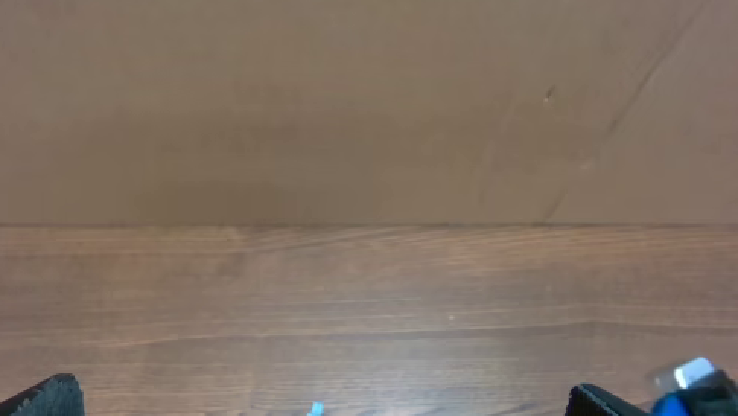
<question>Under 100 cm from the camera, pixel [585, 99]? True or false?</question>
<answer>True.</answer>
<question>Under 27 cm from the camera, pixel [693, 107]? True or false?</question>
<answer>False.</answer>
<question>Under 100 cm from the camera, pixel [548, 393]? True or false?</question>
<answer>True.</answer>
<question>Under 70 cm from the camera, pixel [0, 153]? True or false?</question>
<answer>True.</answer>
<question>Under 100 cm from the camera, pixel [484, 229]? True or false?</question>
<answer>True.</answer>
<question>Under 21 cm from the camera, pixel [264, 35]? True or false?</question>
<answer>False.</answer>
